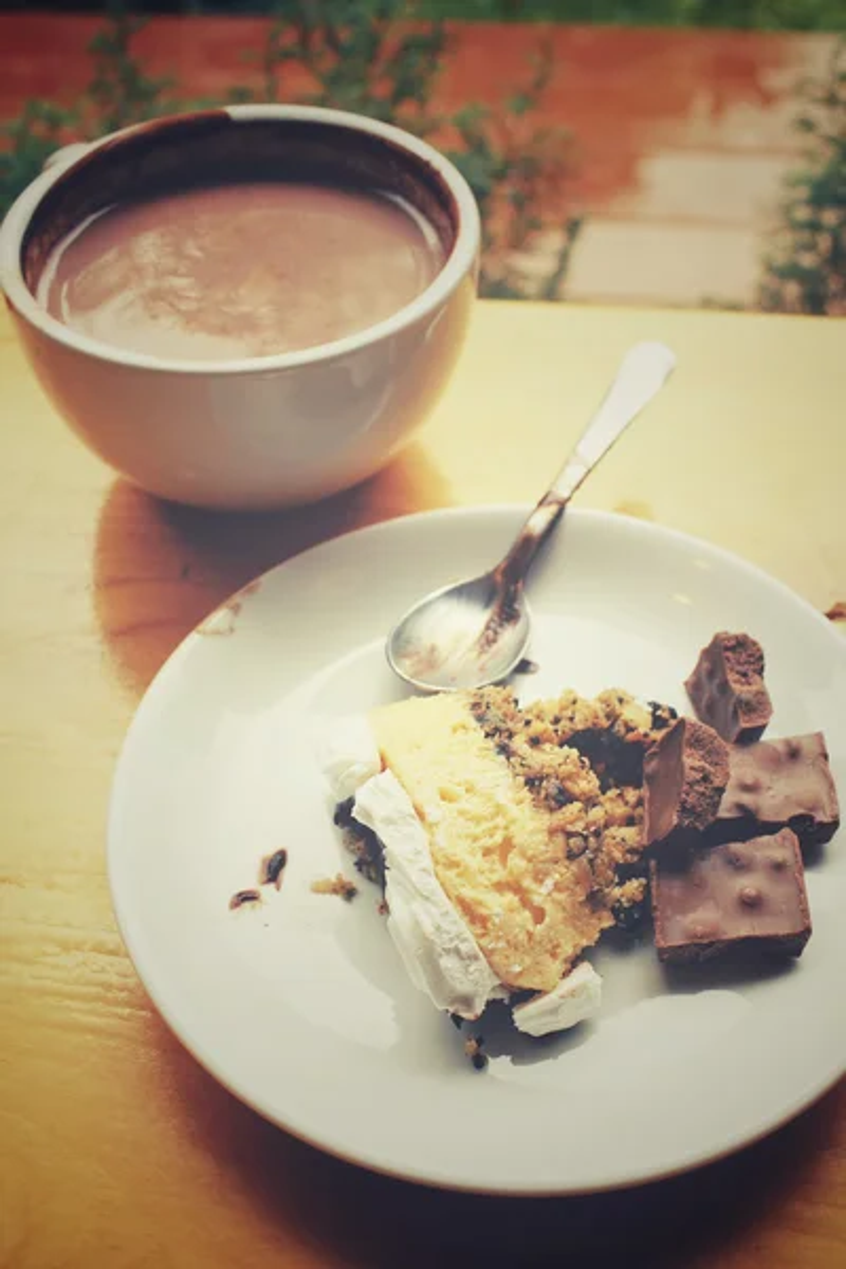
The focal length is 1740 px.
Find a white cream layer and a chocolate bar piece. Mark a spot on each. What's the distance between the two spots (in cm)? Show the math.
White cream layer: at (428, 899), depth: about 40.6 cm
Chocolate bar piece: at (730, 899), depth: about 40.4 cm
Gap in the image plane: about 7.0 cm
Depth gap = 40.6 - 40.4 = 0.2 cm
Distance = sqrt(gap in the image plane^2 + depth gap^2) = sqrt(7.0^2 + 0.2^2) = 7.0 cm
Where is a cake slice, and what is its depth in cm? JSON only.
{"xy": [502, 840], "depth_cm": 41.9}
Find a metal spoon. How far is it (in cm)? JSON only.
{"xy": [495, 597], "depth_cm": 48.6}
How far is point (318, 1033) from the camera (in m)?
0.39
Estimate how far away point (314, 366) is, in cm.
44.9
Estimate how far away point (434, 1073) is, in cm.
38.8
